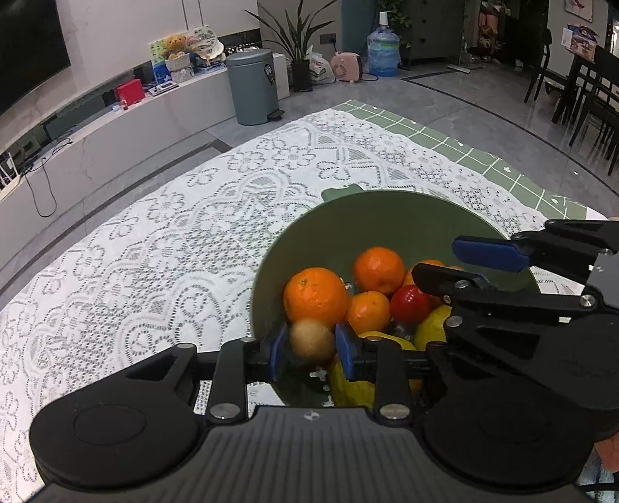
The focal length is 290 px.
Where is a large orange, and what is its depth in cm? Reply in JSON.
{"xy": [314, 294], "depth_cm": 19.1}
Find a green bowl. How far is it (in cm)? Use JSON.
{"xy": [420, 226], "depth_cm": 23.7}
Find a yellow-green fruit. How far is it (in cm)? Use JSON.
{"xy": [430, 329], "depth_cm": 18.6}
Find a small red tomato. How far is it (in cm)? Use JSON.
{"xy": [411, 306], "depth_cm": 19.6}
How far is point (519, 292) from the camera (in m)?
0.09
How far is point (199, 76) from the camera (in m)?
1.30
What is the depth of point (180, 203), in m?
0.37
